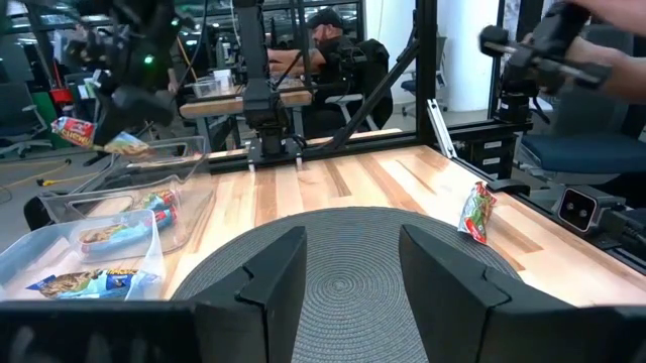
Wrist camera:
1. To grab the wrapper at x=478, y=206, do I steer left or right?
right
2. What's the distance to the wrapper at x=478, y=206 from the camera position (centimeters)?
43.7
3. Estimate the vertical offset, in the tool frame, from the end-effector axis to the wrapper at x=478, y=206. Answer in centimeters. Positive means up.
-12.0
